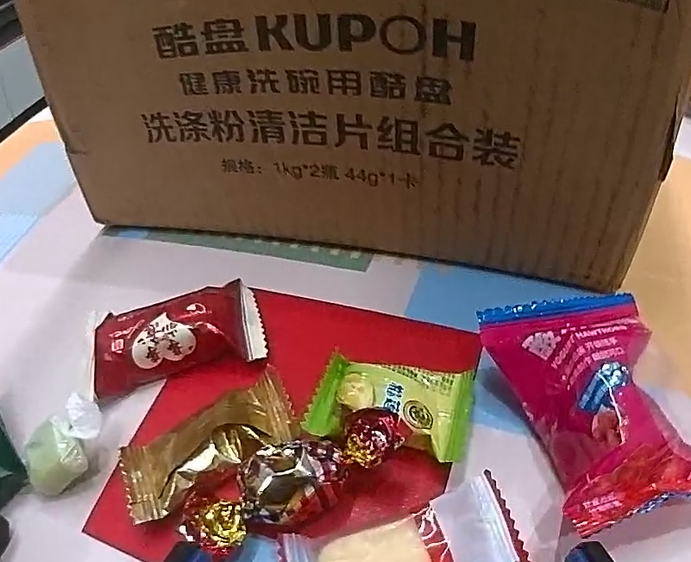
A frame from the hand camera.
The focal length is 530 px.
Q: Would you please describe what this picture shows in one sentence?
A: The picture shows several individually wrapped candies and snacks spread out on a table in front of a box with printed Chinese text.
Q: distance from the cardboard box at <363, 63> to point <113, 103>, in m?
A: 0.098 m
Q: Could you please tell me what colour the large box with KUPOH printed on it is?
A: The large box with KUPOH printed on it is brown.
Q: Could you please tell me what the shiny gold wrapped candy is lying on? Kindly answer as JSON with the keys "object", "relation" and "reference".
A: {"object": "shiny gold wrapped candy", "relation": "on", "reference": "red square sheet"}
